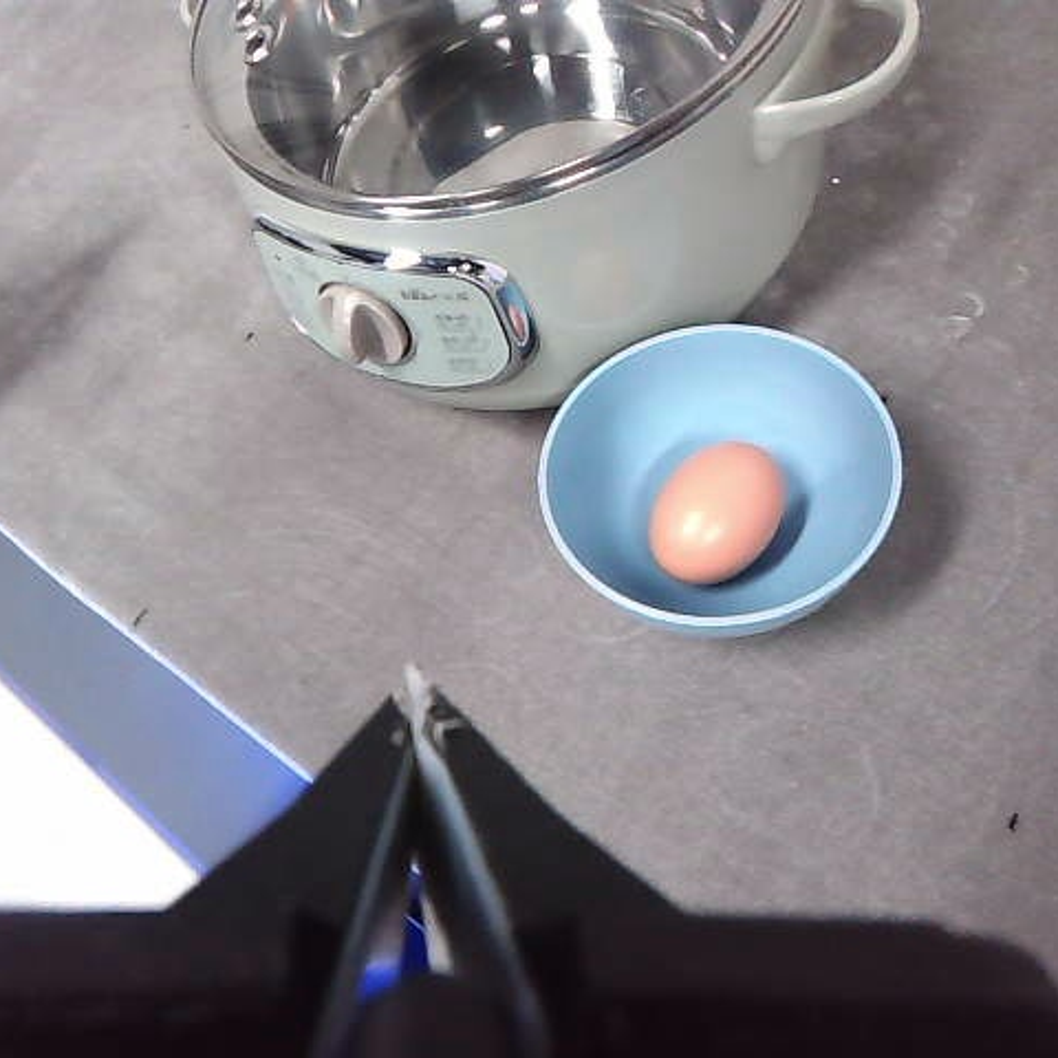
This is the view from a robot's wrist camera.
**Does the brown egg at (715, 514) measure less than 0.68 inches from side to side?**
No.

